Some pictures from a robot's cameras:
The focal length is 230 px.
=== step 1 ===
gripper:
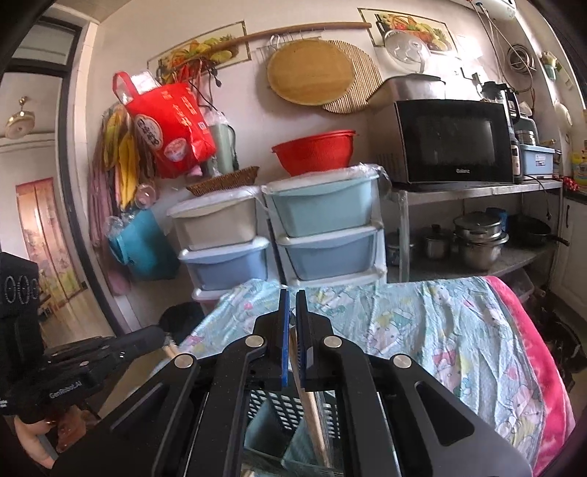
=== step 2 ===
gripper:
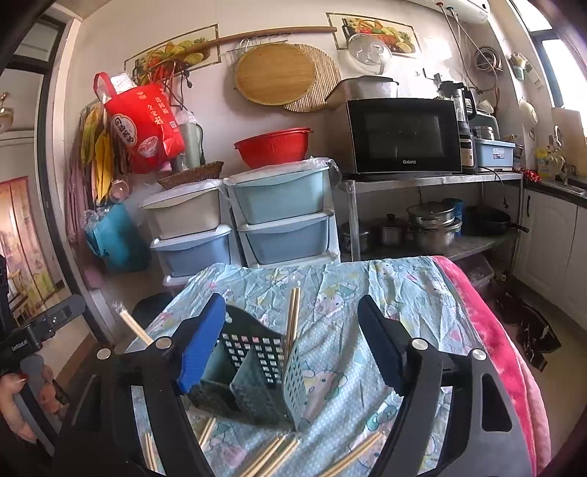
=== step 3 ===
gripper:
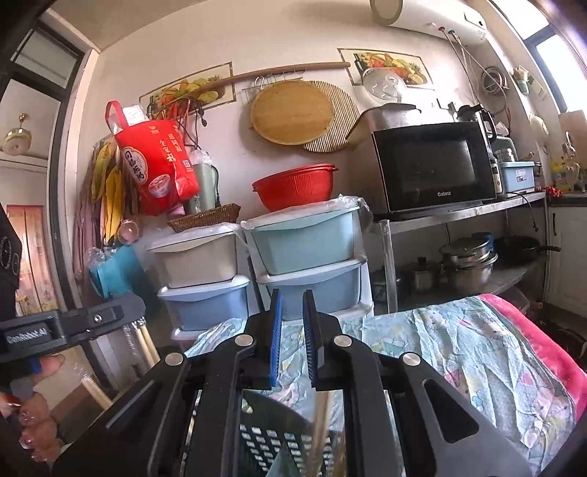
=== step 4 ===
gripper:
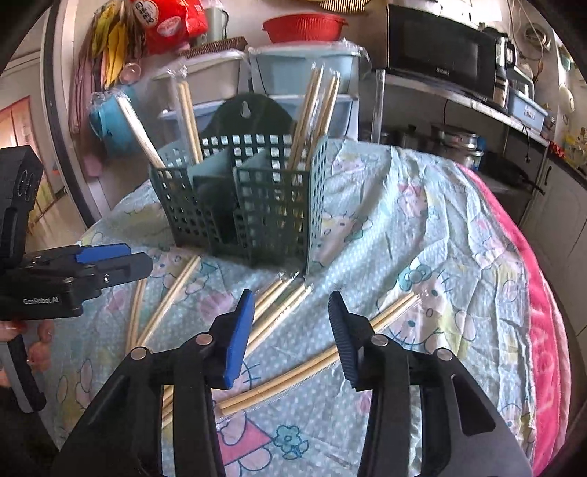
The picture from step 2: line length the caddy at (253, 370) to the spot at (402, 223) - 97.9 cm
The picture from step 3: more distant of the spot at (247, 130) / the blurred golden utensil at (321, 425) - the spot at (247, 130)
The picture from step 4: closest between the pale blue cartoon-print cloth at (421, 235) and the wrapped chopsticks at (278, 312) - the wrapped chopsticks
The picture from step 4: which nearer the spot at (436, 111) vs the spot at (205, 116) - the spot at (205, 116)
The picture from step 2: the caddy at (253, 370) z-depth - 25.0 cm
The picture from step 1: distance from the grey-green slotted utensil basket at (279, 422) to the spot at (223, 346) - 26.3 cm
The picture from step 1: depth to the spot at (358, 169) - 57.9 cm
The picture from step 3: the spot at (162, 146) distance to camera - 72.1 cm
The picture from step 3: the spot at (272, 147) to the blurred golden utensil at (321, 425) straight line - 99.4 cm
